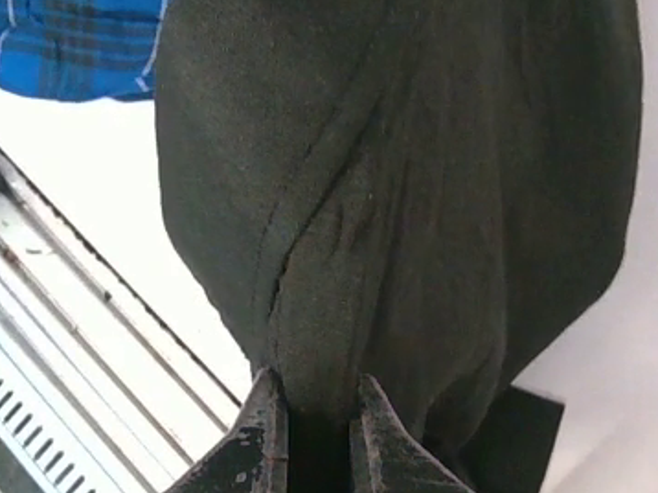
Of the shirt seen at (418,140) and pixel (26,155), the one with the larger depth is pixel (26,155).
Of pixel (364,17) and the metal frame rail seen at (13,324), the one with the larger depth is the metal frame rail seen at (13,324).
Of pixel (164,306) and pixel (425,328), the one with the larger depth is pixel (164,306).
